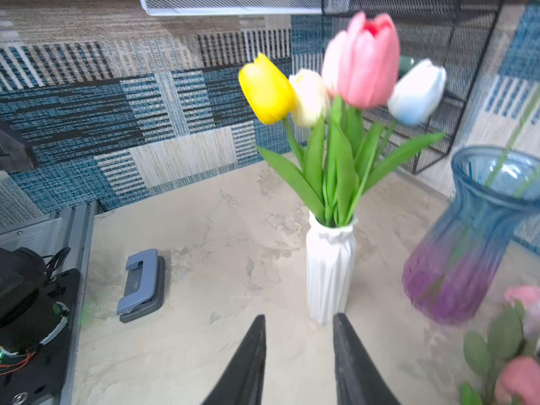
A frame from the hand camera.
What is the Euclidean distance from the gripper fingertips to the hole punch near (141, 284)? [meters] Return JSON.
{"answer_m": 0.374}
